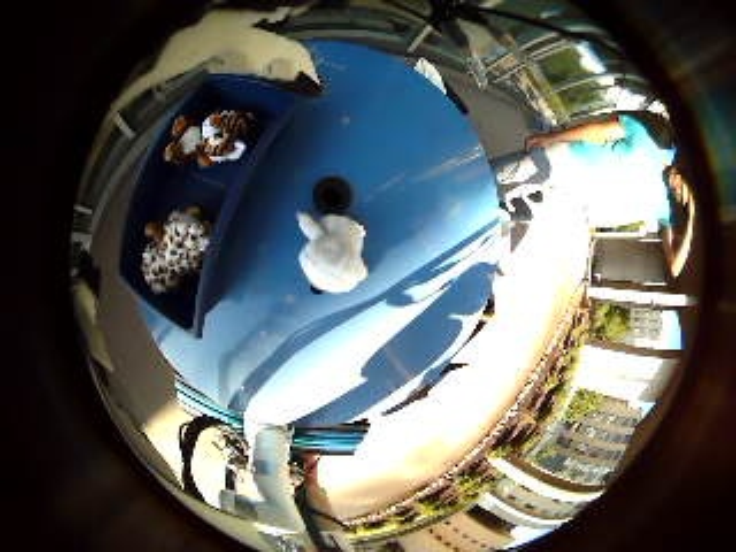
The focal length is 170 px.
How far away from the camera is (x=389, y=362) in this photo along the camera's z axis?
36.4 cm

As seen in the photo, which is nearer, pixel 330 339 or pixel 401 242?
pixel 330 339

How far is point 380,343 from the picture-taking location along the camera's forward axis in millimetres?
353

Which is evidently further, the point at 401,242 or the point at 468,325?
the point at 468,325

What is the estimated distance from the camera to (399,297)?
0.368 metres

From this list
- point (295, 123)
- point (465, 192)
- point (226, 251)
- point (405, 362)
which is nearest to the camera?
point (226, 251)

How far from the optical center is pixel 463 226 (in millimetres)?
441

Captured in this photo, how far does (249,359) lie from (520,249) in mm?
2868

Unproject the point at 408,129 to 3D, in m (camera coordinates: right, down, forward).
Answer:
(0.060, -0.308, 0.365)

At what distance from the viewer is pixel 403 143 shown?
1.185 ft

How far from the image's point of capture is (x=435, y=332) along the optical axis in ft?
1.361

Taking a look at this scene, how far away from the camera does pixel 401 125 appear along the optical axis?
0.358 metres

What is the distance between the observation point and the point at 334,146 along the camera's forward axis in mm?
302

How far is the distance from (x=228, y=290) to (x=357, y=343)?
0.878 ft

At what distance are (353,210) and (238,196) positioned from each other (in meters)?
0.198

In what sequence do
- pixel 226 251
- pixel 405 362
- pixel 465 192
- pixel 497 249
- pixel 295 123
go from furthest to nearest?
pixel 497 249
pixel 465 192
pixel 405 362
pixel 295 123
pixel 226 251

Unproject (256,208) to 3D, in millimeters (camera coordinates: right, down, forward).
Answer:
(-222, -82, 252)

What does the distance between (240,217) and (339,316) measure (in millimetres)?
256

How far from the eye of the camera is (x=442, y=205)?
40.9cm

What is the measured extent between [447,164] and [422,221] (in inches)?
7.46

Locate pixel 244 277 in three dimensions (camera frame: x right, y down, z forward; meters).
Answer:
(-0.241, 0.038, 0.248)

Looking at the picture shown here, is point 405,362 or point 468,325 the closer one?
point 405,362

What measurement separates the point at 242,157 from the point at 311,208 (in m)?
0.171
